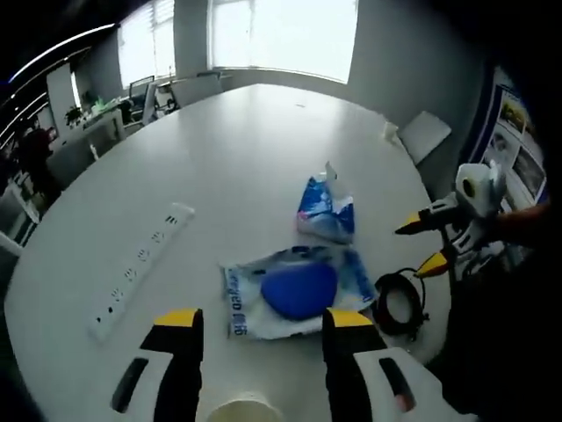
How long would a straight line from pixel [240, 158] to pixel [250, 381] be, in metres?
0.450m
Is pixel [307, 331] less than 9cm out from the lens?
no
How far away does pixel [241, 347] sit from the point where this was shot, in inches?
7.7in
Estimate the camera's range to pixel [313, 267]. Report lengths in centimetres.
25.7cm
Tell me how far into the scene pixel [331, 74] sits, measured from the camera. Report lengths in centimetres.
143.0cm
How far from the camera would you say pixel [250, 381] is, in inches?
6.6in
